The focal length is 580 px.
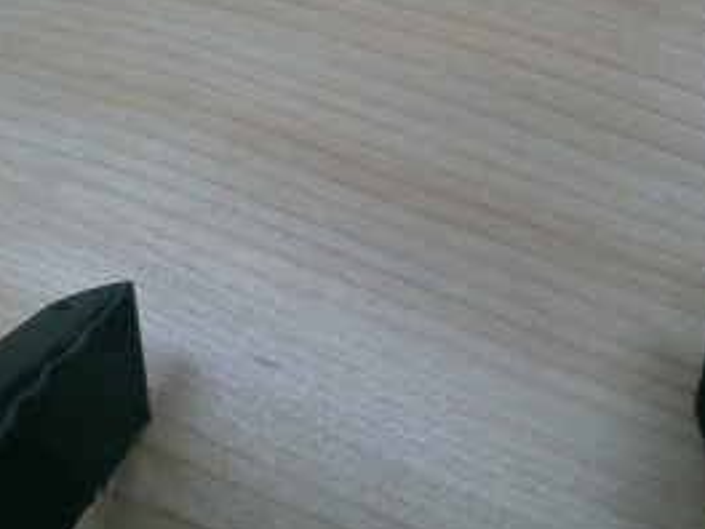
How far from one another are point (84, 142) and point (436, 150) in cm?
7.3

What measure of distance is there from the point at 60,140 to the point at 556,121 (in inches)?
4.12

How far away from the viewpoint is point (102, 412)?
73mm

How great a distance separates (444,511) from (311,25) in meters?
0.11

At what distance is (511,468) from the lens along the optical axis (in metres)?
0.09

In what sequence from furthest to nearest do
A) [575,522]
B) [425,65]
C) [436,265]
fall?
[425,65] > [436,265] > [575,522]

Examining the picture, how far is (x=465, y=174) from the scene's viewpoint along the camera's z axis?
4.57 inches

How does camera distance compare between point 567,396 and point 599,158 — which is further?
point 599,158

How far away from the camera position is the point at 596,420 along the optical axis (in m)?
0.09

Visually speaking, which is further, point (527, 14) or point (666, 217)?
point (527, 14)

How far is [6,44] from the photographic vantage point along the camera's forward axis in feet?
0.45

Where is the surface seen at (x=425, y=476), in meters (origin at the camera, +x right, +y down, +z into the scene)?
(0.012, 0.033, 0.091)

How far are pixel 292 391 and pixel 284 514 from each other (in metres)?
0.02

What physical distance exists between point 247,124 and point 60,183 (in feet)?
0.13

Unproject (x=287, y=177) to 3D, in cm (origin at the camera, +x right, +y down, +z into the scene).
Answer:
(-1.3, -1.7, 11.7)

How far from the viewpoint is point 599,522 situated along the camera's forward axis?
0.09m

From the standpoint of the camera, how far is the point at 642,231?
0.358 ft

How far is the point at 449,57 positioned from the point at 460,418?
81mm

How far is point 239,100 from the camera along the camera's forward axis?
4.99 inches

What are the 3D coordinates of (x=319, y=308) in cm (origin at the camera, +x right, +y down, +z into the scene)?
(-0.6, 0.8, 10.4)

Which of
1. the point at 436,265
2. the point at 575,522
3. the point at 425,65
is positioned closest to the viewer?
the point at 575,522

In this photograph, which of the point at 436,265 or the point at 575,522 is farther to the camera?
the point at 436,265

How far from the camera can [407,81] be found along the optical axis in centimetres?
12.8
